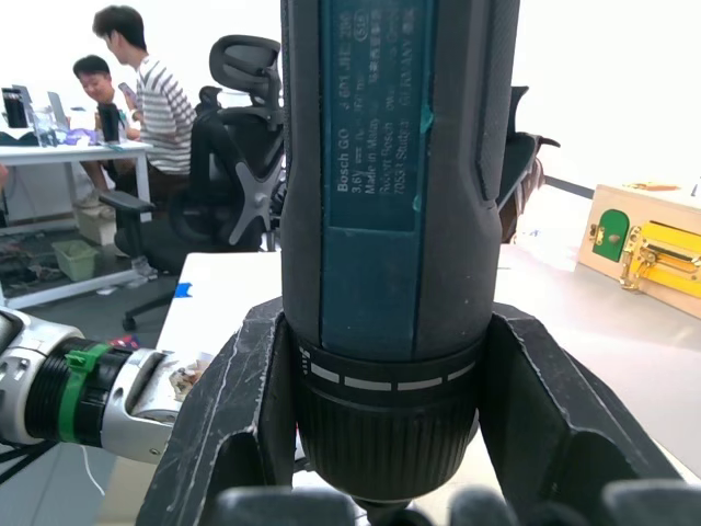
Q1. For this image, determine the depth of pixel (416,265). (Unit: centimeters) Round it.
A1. ~6 cm

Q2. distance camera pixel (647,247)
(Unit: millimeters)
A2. ~582 mm

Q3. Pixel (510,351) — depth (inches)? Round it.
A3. ~3 in

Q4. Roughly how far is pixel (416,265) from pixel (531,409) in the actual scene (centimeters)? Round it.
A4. ~3 cm

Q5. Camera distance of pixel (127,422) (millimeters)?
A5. ~231 mm

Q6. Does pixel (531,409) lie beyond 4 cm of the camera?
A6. yep

